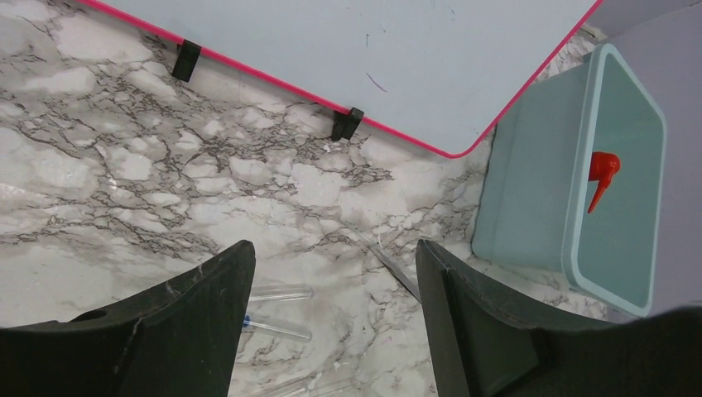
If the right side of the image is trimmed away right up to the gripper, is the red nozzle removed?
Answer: Yes.
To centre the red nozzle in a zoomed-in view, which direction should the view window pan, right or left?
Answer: Right.
